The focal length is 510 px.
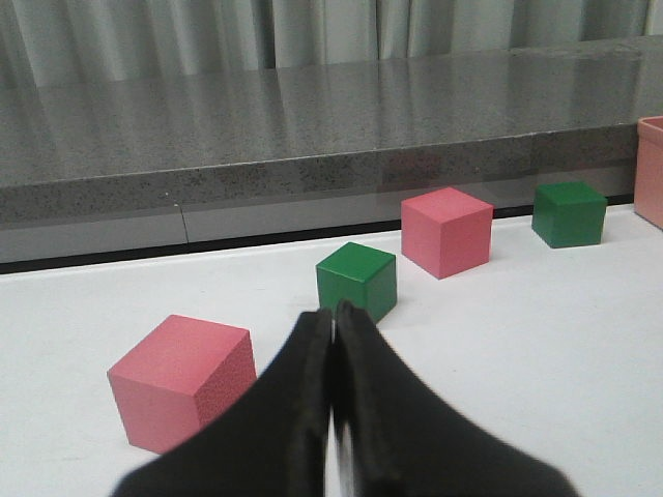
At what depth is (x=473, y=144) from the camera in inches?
20.54

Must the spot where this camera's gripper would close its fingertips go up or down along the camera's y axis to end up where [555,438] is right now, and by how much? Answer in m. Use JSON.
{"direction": "down", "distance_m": 0.093}

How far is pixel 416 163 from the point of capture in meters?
0.524

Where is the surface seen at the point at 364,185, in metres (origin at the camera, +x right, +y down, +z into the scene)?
(0.033, -0.044, 0.532)

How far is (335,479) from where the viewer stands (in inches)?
11.53

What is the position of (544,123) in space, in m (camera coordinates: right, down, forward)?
(0.228, -0.112, 0.553)

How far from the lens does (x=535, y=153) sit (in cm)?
53.6

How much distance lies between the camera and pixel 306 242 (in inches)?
21.54

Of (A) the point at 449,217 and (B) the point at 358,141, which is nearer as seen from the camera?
(A) the point at 449,217

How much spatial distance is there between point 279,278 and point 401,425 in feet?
1.401

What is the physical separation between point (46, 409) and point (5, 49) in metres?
0.922

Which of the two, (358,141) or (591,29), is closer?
(358,141)

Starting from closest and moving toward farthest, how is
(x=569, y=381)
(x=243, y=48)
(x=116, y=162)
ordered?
1. (x=569, y=381)
2. (x=116, y=162)
3. (x=243, y=48)

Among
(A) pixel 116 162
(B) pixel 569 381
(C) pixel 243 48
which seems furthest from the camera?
(C) pixel 243 48

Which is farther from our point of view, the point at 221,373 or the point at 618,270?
the point at 618,270

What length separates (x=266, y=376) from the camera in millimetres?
83

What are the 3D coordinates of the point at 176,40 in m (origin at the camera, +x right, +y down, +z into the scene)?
(-0.306, -0.367, 1.013)

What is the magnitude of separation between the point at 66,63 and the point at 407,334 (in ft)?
3.109

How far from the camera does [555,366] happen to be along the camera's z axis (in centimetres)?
36.0

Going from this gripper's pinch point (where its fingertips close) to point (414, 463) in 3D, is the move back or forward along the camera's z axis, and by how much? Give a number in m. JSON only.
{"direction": "back", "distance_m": 0.060}

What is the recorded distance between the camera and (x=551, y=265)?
0.476 metres

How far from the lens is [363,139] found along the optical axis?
1.805ft

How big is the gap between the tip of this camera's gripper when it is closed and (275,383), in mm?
38

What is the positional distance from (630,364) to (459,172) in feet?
0.811

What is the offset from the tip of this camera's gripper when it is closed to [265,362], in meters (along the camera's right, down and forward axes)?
(-0.050, 0.069, 0.269)

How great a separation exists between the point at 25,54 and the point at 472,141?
3.037ft

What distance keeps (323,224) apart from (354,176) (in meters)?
0.068
